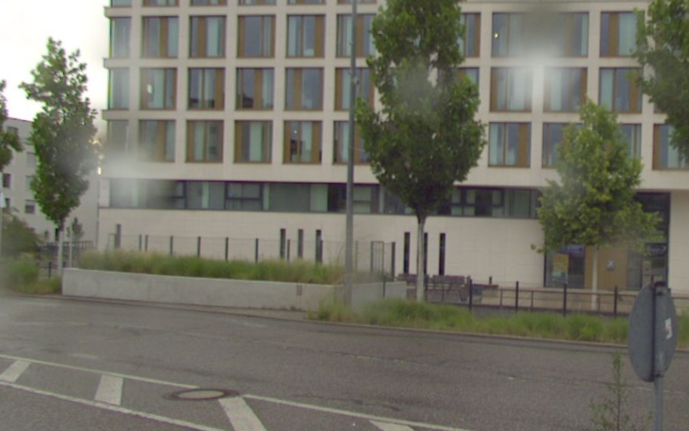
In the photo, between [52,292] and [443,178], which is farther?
[52,292]

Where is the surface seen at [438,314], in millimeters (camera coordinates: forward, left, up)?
(17615, -1981, -2012)

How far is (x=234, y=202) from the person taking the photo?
5567cm

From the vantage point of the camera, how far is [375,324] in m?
17.0

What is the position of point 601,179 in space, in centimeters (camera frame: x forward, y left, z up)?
(2687, -835, 115)

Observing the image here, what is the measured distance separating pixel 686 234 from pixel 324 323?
38220mm

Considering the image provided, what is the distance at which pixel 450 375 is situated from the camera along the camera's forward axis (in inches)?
402

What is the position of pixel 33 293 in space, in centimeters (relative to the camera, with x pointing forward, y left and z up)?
(2620, 897, -223)

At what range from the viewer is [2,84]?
31.7 metres

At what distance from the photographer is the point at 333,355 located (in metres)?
12.4

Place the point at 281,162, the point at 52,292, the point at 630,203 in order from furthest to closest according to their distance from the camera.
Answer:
the point at 281,162 → the point at 630,203 → the point at 52,292

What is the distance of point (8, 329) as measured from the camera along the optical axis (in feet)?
55.1

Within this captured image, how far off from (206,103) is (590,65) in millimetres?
24383

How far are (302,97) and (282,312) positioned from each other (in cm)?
3641

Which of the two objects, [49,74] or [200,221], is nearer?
[49,74]

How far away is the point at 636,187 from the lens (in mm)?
27922

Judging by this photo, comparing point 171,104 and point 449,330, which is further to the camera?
point 171,104

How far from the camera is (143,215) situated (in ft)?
187

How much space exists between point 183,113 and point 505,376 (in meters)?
48.7

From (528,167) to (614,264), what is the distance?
27.4 feet

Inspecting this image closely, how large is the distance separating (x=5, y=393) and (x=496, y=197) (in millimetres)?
45725

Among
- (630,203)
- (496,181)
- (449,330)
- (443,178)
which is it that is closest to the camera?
(449,330)

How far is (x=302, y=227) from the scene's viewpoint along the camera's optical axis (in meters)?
54.2
